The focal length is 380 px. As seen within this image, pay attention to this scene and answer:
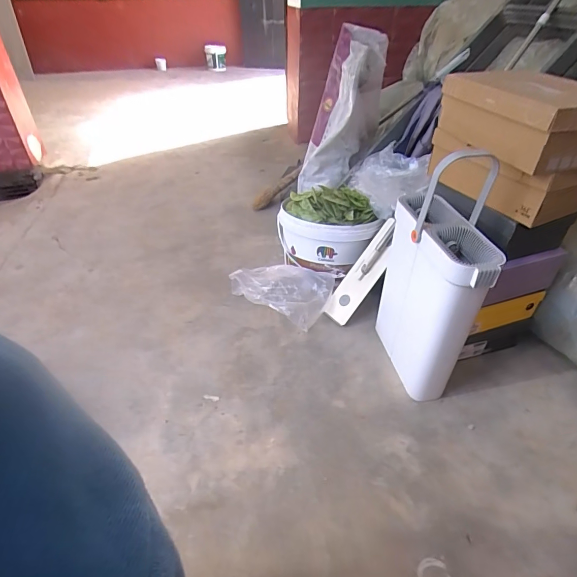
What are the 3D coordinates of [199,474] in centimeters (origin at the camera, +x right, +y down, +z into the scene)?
(-20.3, 42.6, 88.3)

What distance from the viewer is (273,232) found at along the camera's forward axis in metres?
1.666

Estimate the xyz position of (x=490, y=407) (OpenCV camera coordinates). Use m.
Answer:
(0.530, 0.311, 1.010)

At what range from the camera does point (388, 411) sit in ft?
3.288

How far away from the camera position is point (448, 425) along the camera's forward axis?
3.183ft

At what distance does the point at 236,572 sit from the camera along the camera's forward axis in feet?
2.413

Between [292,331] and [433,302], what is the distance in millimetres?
457

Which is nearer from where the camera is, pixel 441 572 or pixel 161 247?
pixel 441 572

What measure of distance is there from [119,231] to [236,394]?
997mm

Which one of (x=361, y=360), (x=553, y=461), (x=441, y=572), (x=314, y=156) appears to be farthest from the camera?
(x=314, y=156)

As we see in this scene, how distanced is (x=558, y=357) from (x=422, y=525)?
2.214 feet

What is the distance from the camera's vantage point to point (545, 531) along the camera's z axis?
789 mm

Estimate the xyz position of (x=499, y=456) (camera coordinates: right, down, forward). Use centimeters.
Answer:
(49.5, 39.6, 90.5)

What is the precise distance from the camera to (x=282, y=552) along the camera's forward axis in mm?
762

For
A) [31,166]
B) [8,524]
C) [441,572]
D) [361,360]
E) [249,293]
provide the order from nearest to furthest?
[8,524] < [441,572] < [361,360] < [249,293] < [31,166]

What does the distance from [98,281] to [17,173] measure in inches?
51.31

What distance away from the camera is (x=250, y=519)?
809 millimetres

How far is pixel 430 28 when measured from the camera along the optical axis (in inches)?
63.87

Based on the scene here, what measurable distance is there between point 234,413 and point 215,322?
34.3 centimetres

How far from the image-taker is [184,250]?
1545 millimetres

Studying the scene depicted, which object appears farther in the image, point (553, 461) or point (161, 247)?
point (161, 247)

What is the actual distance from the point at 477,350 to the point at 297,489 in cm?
64.2

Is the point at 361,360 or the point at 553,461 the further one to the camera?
the point at 361,360
